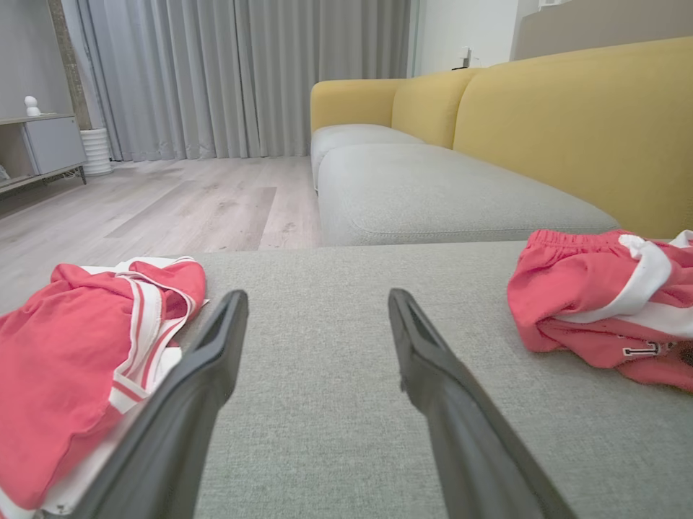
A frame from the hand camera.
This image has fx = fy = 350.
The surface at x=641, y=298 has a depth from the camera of 232 mm.
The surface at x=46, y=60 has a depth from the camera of 2506 mm.
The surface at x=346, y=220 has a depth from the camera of 758 mm.
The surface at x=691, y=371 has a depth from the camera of 237 mm.
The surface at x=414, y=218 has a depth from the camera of 684 mm.
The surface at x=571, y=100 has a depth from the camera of 945 mm.
